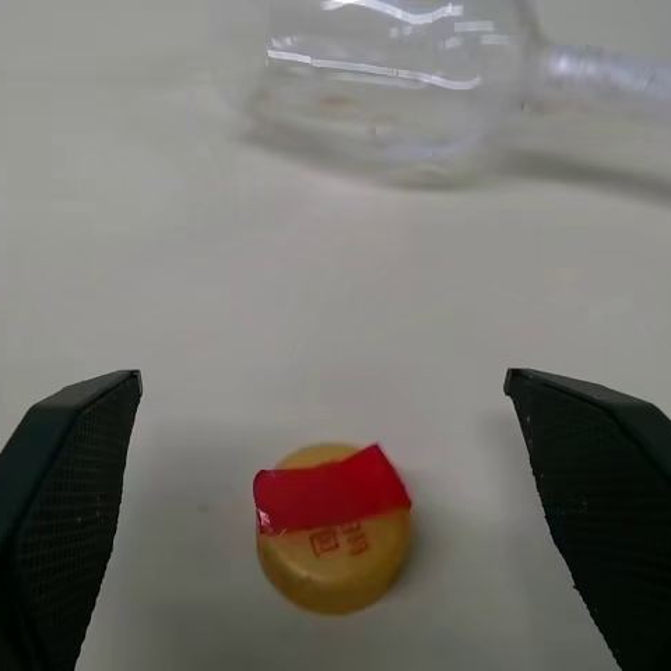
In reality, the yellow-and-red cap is 3.0 cm wide.
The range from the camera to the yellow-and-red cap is 10.6 cm.
